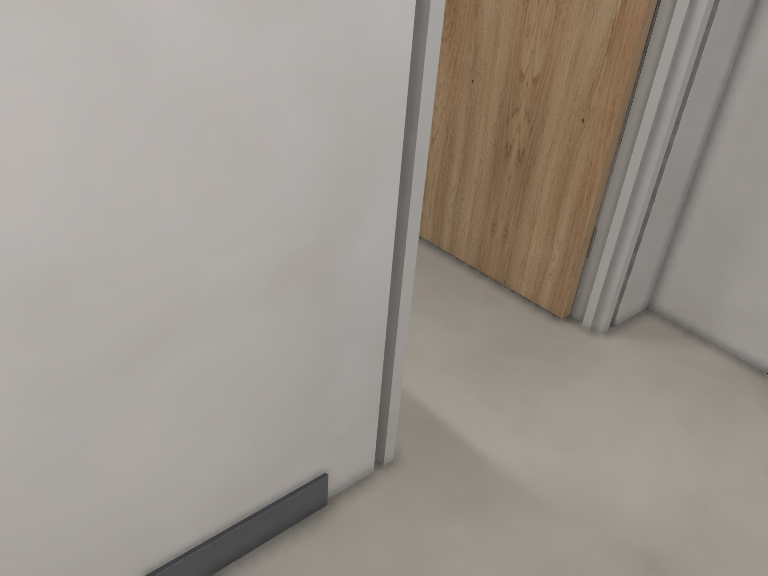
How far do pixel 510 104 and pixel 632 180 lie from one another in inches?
15.66

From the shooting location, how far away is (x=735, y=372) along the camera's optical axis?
5.872ft

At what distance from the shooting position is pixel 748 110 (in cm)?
162.5

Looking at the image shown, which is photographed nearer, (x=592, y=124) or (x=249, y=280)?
(x=249, y=280)

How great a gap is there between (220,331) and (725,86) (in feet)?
4.64

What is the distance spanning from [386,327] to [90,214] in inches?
23.27

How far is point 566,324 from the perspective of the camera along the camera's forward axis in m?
1.92

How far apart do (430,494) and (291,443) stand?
0.36 meters

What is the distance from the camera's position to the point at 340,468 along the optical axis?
132.6 cm

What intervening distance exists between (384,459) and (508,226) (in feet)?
2.82

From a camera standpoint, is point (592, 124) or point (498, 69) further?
point (498, 69)

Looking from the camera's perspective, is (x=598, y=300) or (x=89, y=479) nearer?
(x=89, y=479)

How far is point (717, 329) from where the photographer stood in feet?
6.13

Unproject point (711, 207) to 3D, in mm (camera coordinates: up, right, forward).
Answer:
(216, 880, 1771)

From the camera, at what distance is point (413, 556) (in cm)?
125.4

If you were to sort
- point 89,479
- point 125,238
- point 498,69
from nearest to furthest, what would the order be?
point 125,238 → point 89,479 → point 498,69

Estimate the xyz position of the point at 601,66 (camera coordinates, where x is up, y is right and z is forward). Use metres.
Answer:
(0.531, 0.522, 1.581)

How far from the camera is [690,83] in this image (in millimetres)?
1535

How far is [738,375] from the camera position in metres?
1.78

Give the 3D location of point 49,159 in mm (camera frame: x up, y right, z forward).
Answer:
(133, -347, 683)

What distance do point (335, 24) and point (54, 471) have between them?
0.69 meters

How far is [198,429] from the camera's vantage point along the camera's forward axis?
1011mm

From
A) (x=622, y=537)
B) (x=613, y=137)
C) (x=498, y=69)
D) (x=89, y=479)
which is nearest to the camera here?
(x=89, y=479)
